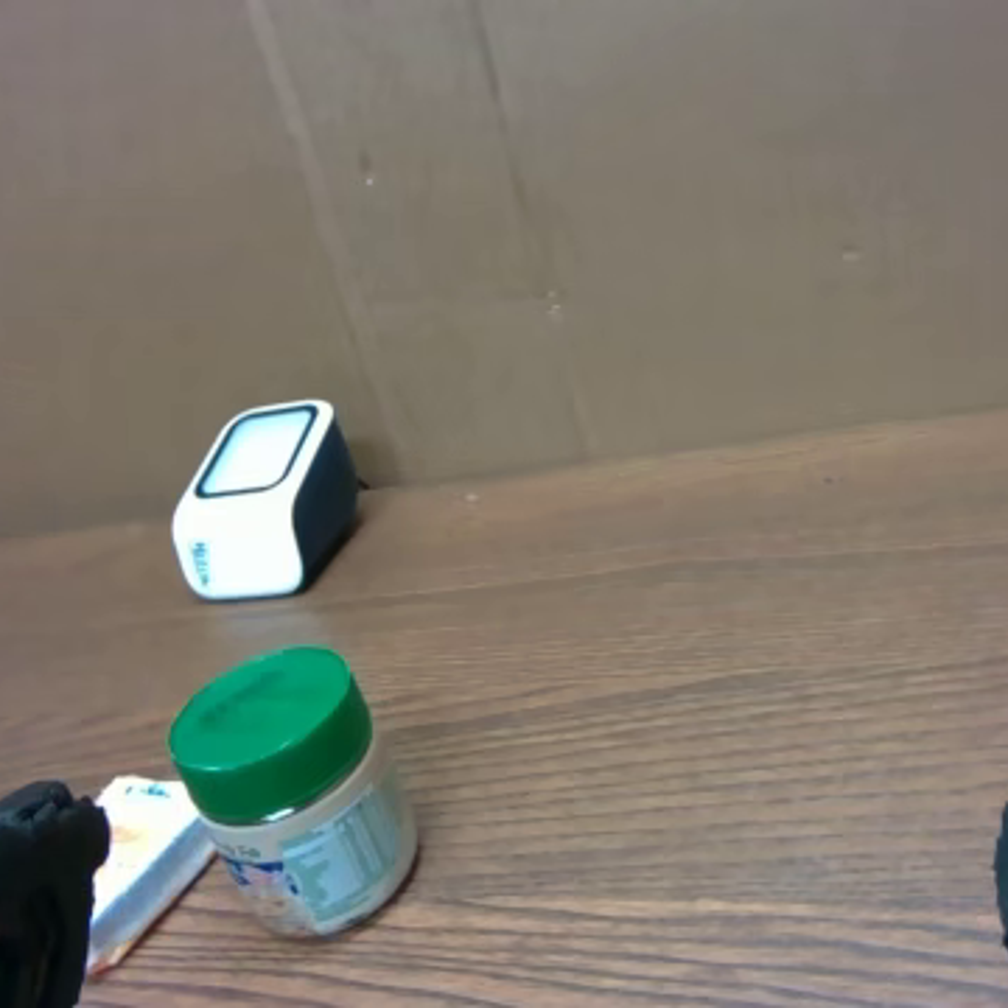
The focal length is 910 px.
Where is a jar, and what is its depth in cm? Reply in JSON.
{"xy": [278, 751], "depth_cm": 29.1}
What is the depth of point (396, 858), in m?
0.33
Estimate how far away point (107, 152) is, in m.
0.63
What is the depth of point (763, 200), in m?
0.56
